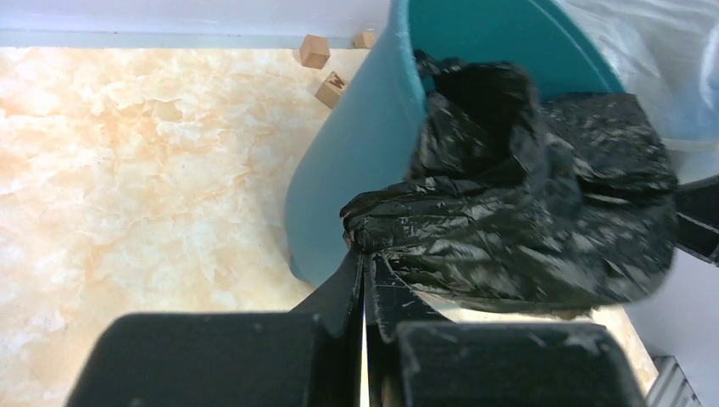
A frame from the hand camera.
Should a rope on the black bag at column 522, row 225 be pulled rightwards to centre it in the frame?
no
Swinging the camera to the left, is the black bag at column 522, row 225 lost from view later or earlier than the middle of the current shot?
earlier
